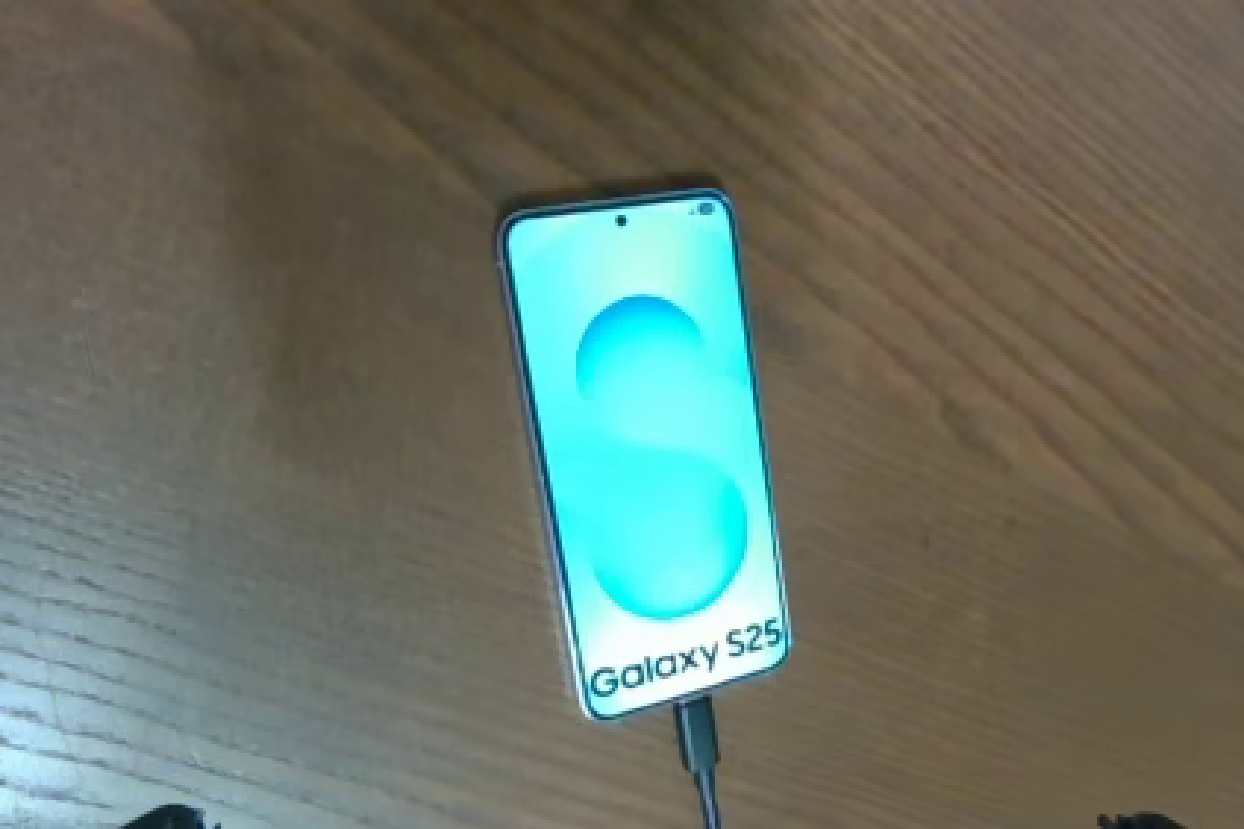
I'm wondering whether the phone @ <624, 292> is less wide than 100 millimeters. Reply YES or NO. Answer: YES
